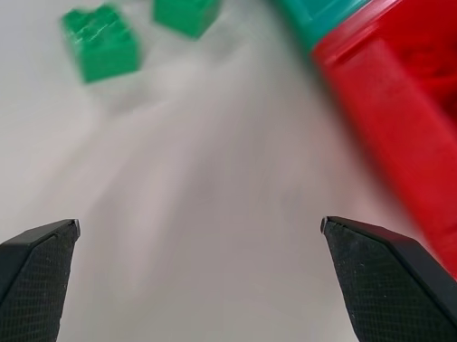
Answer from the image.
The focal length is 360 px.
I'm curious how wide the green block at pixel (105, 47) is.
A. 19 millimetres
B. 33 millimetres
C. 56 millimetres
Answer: B
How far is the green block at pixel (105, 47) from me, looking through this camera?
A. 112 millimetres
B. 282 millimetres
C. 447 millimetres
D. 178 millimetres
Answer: D
